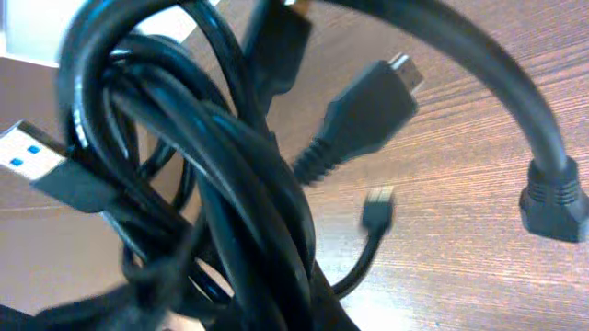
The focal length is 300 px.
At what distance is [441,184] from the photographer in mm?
337

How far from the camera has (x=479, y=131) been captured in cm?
31.1

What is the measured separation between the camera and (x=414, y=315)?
0.357 meters

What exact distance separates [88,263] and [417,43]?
38.69 inches

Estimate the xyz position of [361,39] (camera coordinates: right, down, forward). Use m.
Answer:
(0.097, -0.174, 0.418)

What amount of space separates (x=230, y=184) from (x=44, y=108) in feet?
3.506

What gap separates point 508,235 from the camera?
0.957 ft

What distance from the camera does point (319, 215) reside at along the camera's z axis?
18.31 inches

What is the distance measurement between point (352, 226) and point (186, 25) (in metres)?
0.683

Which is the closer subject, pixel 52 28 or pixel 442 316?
pixel 442 316

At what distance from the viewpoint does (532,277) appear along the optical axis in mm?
278

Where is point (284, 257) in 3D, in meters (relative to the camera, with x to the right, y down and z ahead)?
(-0.002, 0.021, 0.067)

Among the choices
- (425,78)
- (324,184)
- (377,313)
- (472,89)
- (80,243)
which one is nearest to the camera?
(472,89)

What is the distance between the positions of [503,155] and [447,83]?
0.098 m

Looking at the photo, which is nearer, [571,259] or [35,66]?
[571,259]

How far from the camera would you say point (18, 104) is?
2.689ft

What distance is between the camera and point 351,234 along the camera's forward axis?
42.3cm
